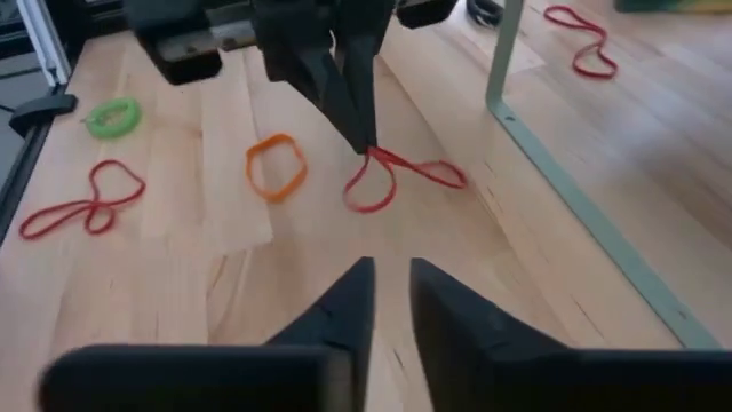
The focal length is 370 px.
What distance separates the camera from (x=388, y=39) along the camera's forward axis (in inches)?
15.69

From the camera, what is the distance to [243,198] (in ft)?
0.892

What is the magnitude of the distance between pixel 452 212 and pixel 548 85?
0.549ft

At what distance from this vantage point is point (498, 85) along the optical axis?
0.987 feet

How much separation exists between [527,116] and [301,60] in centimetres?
19.9

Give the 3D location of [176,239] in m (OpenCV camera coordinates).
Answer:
(-0.128, 0.022, 0.253)

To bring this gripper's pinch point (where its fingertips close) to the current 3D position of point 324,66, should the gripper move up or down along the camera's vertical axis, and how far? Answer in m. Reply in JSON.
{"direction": "up", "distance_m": 0.089}

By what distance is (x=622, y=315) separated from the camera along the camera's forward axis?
0.191m

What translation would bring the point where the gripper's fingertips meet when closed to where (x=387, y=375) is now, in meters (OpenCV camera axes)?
(0.002, 0.065, 0.075)

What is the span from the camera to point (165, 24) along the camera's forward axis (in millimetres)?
167

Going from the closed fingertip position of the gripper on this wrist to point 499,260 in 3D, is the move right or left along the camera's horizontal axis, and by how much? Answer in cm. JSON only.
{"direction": "right", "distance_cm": 7.0}

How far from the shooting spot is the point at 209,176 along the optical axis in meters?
0.290

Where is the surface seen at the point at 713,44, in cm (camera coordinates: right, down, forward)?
(31.7, -14.8, 33.2)

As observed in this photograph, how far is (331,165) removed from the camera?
284 mm

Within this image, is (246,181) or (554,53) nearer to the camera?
(246,181)

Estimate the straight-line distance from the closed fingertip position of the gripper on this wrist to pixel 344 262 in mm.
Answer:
122

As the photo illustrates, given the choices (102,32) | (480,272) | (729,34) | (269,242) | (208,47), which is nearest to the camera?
(208,47)

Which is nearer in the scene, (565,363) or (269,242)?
(565,363)

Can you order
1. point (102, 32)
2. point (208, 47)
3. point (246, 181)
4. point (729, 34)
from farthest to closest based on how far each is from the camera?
point (102, 32), point (729, 34), point (246, 181), point (208, 47)

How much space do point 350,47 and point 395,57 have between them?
20.1 cm

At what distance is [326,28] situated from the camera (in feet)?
0.623

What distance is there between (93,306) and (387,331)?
18.2 cm

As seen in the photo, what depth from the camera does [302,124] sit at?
0.320 metres

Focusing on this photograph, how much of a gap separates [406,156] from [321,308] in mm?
222

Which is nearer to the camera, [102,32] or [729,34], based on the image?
[729,34]

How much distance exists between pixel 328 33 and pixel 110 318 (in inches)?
8.20

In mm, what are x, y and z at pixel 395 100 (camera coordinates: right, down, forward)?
(29, -95, 328)
